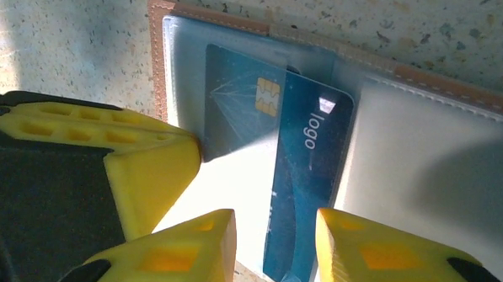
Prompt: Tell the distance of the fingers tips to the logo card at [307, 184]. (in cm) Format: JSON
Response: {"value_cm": 1.6}

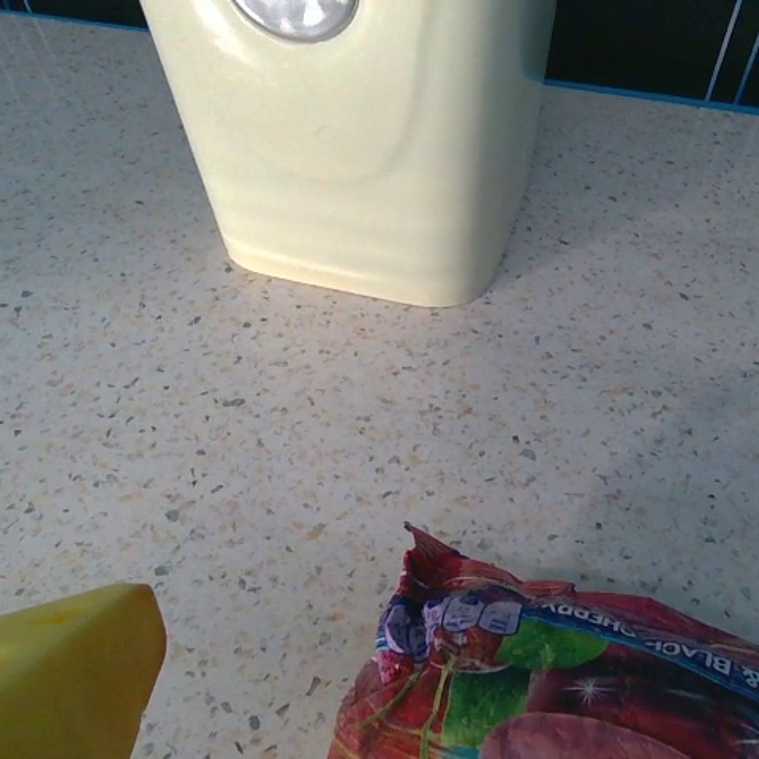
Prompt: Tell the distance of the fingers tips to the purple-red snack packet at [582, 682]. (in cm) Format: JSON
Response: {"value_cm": 4.1}

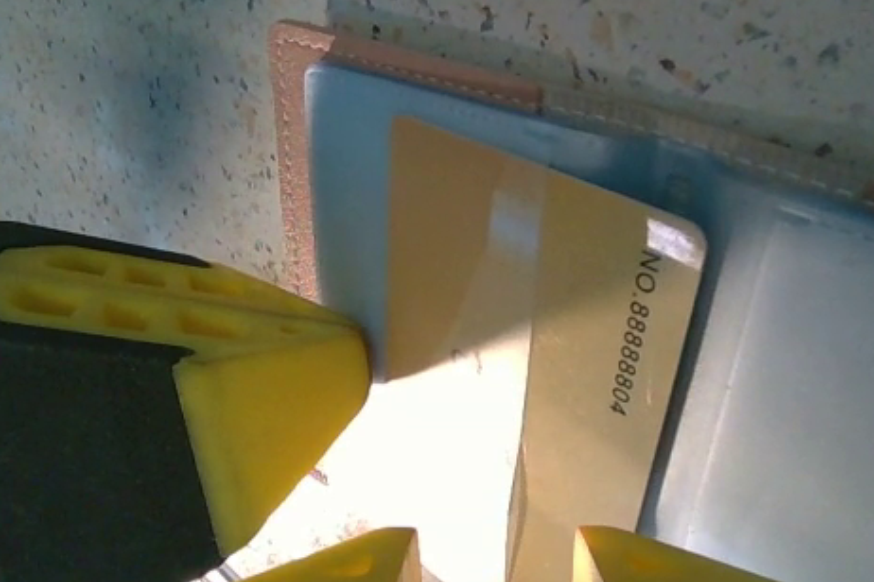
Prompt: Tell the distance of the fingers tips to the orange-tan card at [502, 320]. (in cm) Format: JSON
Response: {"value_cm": 3.8}

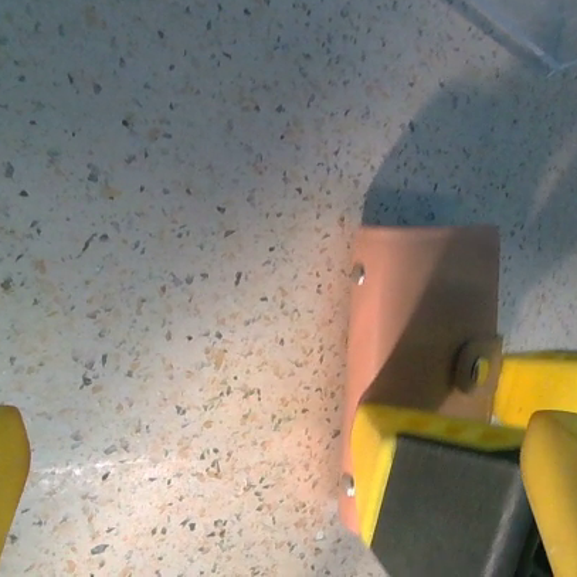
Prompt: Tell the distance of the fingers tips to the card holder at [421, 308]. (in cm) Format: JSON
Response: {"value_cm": 10.8}

